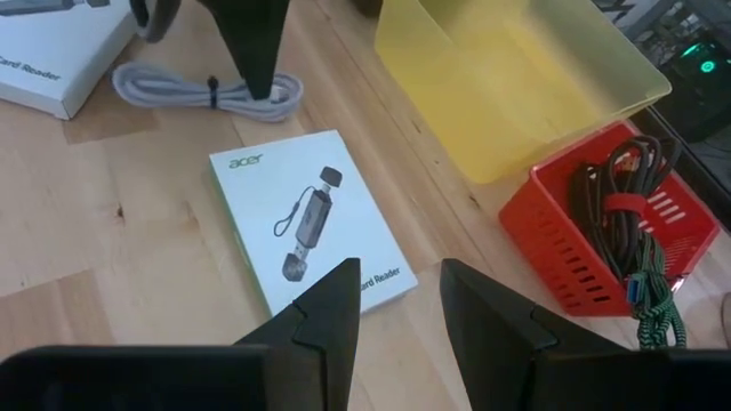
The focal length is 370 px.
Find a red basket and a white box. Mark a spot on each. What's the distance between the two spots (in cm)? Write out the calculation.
Red basket: at (583, 283), depth ≈ 23.8 cm
White box: at (275, 172), depth ≈ 21.8 cm
Offset in the image plane ≈ 20.5 cm
Depth offset = 23.8 − 21.8 = 2.0 cm
Distance = √(offset in the image plane² + depth offset²) = √(20.5² + 2.0²) = 20.6 cm
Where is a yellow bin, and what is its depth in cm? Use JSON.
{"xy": [519, 72], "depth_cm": 40.5}
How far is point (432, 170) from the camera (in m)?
0.288
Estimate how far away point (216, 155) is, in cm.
21.1
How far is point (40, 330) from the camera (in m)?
0.160
